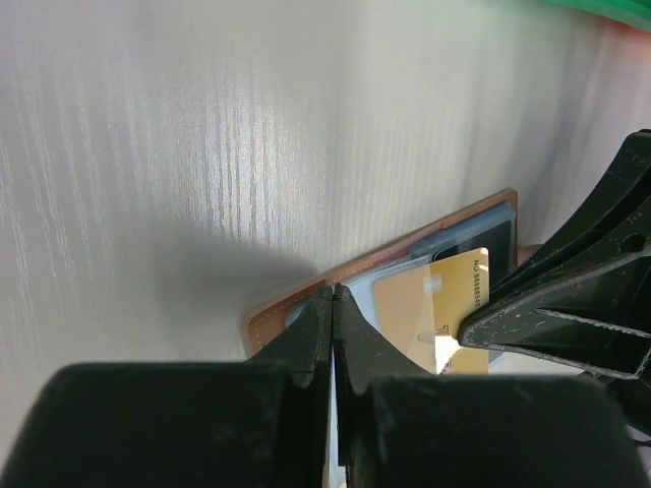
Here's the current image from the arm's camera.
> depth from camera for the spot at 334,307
4.7 in.
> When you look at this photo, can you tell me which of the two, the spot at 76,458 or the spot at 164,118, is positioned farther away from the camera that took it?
The spot at 164,118, I'd say.
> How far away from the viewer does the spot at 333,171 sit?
Somewhere near 5.6 in.
